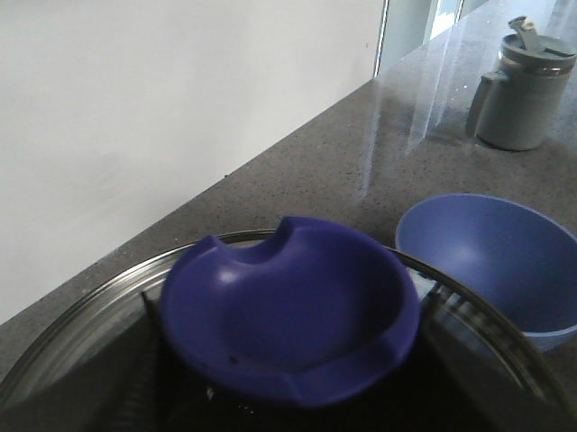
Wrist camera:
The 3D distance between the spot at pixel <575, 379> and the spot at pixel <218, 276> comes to 0.350 meters.
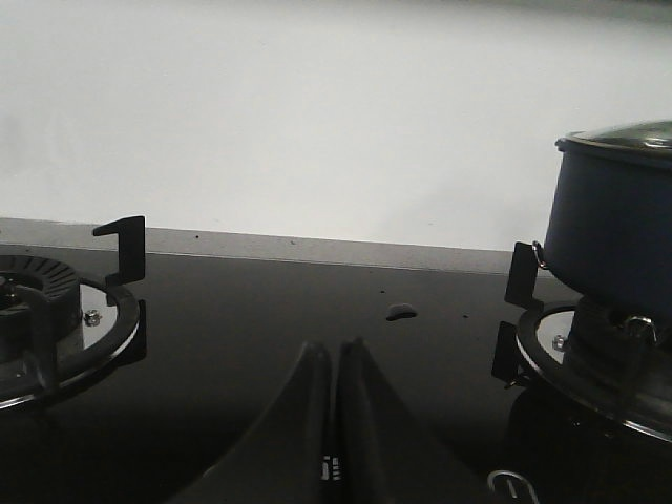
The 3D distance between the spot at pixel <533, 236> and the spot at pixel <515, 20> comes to 0.236 meters.
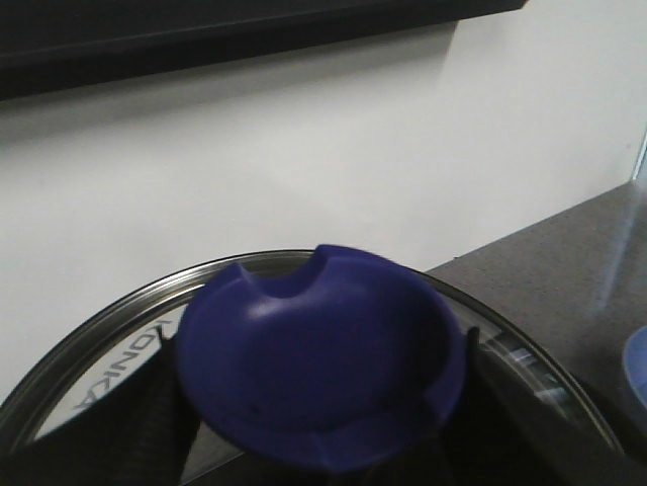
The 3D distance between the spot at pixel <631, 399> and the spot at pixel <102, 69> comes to 0.428 meters.
